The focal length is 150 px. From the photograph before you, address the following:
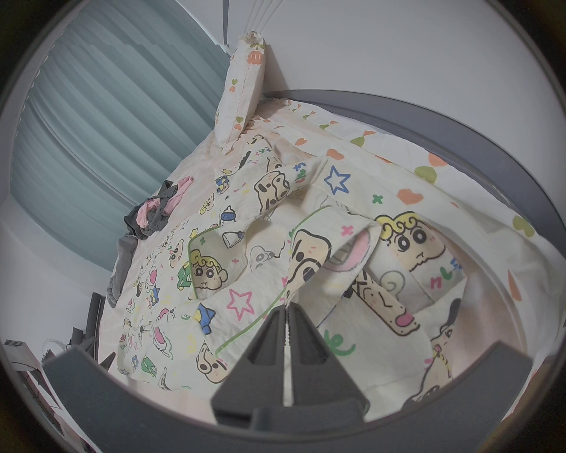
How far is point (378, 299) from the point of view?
79mm

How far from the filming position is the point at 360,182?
0.359 feet

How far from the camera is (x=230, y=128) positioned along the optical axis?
0.435m

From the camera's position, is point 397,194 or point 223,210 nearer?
point 397,194

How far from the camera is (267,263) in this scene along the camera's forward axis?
5.41 inches

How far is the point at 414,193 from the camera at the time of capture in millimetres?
101

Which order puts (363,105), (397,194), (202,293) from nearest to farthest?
(397,194) < (202,293) < (363,105)

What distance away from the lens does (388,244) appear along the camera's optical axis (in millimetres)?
85

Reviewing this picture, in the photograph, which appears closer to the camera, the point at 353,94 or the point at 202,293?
the point at 202,293

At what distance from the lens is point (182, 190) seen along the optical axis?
18.59 inches

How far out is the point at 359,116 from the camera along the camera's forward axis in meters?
0.229

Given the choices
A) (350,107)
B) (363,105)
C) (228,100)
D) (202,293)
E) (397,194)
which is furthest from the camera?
(228,100)

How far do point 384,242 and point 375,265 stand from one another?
0.016 meters

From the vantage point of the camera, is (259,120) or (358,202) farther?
(259,120)

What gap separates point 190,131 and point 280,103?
1.095 meters

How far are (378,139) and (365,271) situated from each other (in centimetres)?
17.2

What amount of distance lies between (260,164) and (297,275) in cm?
16.7

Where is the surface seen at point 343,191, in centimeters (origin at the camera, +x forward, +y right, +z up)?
(12.3, 5.2, 3.0)

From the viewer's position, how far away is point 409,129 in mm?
149

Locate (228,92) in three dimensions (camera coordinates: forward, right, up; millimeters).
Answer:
(376, -172, 429)

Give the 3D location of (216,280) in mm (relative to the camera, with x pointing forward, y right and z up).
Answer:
(150, -71, -56)

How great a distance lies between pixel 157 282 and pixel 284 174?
12.51 inches

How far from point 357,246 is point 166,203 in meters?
0.577
